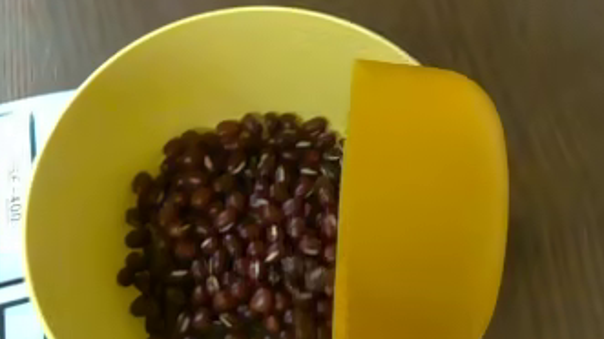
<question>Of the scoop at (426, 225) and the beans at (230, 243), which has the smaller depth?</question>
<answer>scoop</answer>
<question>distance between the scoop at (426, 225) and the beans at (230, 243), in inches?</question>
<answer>3.7</answer>
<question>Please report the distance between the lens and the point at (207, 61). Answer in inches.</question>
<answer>7.4</answer>
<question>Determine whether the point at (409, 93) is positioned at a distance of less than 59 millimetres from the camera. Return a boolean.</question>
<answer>False</answer>
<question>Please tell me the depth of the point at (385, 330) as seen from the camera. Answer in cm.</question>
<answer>10.0</answer>
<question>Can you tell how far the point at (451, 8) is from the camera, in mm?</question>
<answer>285</answer>
